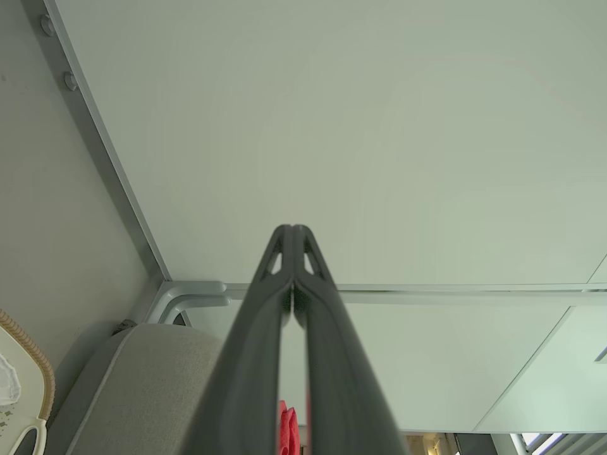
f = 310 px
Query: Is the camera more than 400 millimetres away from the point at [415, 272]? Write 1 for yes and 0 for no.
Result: 1
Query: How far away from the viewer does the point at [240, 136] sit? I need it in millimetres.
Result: Its depth is about 631 millimetres.
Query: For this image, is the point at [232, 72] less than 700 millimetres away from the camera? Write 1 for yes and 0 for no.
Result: 1
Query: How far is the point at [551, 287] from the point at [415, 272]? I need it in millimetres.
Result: Approximately 338 millimetres.
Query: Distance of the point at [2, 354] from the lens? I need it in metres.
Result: Around 0.343 metres.
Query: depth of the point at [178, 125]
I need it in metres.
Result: The camera is 0.614 metres from the point at [178, 125].
